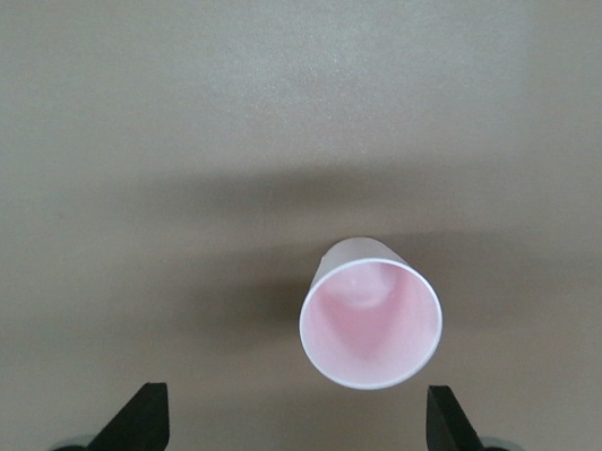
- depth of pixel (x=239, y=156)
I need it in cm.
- That's 29.7 centimeters.
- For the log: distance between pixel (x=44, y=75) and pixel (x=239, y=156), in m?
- 0.133 meters
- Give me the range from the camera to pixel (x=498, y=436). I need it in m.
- Around 0.343 meters.
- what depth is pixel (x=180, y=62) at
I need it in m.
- It's roughly 0.285 meters from the lens.
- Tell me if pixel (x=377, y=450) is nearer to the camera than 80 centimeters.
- Yes.
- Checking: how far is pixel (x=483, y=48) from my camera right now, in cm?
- Depth: 27.6 centimeters.
